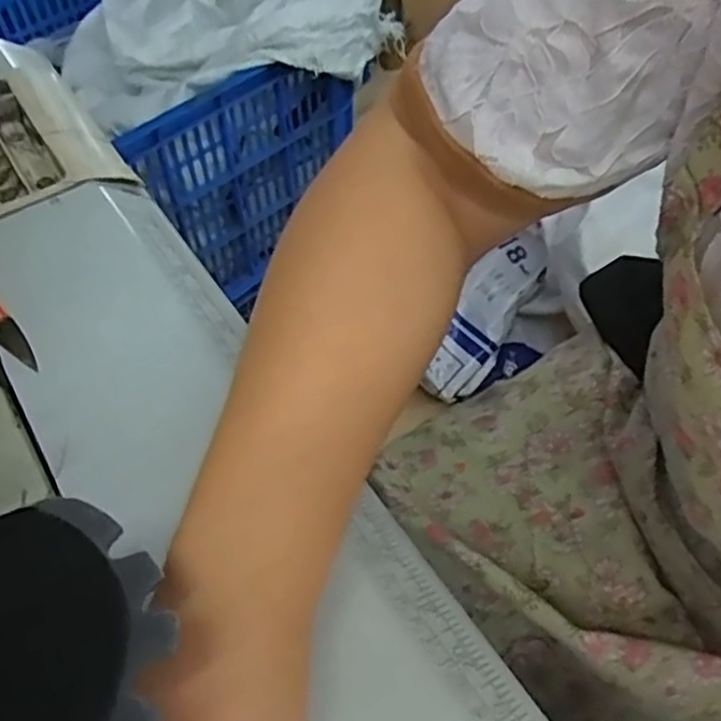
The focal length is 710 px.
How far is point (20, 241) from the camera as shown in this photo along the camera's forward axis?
0.406 meters

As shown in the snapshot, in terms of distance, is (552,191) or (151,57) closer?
(552,191)

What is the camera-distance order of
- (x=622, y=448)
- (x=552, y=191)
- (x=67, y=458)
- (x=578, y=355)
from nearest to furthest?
(x=552, y=191)
(x=67, y=458)
(x=622, y=448)
(x=578, y=355)

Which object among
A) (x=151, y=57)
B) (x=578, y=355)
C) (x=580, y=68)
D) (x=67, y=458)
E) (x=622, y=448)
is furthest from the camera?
(x=151, y=57)

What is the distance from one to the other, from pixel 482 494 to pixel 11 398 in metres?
0.286

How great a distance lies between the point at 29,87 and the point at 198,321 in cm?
23.8

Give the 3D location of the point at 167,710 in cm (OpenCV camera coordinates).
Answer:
(-5.7, 10.2, 21.1)

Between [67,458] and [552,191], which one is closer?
[552,191]

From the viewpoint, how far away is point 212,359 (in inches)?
14.38

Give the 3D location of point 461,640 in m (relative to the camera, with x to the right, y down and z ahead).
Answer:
(0.041, 0.116, 0.299)

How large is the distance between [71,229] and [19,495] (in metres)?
0.165

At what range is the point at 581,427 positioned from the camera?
0.480 meters

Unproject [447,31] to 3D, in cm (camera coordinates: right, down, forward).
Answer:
(3.3, -12.6, 27.1)

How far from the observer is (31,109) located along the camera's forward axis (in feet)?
1.533

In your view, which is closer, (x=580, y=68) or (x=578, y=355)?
(x=580, y=68)

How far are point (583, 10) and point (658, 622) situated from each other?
1.115 ft

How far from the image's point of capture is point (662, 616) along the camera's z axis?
42.3 cm

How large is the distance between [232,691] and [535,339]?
0.986m

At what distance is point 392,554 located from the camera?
31.7 cm

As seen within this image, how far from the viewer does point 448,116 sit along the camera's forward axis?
0.905 feet

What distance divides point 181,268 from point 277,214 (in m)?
0.522

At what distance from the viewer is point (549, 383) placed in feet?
1.667

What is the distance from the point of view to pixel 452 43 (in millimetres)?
270
